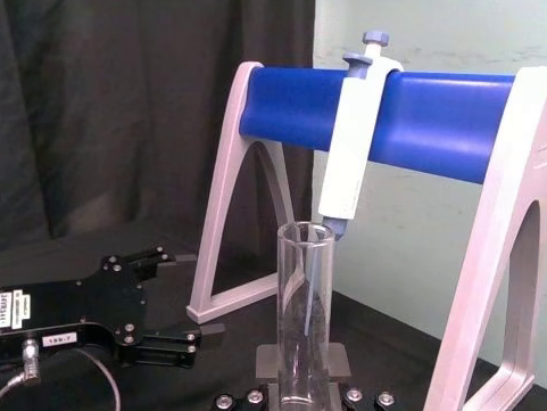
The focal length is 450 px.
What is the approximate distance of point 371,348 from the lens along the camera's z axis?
46.4 centimetres

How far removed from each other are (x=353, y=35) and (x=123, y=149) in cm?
44.6

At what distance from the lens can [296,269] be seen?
0.431 feet

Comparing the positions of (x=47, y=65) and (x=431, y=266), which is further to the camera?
(x=431, y=266)

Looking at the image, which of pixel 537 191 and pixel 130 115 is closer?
pixel 537 191

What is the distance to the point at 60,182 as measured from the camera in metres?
0.695

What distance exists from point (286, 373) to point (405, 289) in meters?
0.760

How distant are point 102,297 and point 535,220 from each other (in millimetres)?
307

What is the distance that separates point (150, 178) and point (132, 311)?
0.505m

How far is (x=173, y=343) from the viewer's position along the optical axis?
0.315 meters

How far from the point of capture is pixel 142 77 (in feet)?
2.377

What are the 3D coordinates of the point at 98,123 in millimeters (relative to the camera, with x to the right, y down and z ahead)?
(-278, -130, 707)

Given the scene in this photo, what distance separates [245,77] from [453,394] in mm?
338

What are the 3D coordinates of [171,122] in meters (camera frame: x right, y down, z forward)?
(-0.176, -0.143, 0.771)

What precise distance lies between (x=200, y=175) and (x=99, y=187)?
0.180 meters

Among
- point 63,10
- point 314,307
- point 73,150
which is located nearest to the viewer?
point 314,307

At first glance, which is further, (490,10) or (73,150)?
(73,150)

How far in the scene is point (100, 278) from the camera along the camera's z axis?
0.333 m

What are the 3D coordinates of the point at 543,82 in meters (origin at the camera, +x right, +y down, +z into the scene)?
(0.155, -0.071, 0.259)

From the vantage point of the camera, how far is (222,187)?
0.473 m

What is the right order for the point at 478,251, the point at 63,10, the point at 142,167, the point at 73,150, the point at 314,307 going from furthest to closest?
the point at 142,167 → the point at 73,150 → the point at 63,10 → the point at 478,251 → the point at 314,307

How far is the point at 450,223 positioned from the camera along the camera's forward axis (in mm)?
753

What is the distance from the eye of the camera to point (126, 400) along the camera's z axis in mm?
382
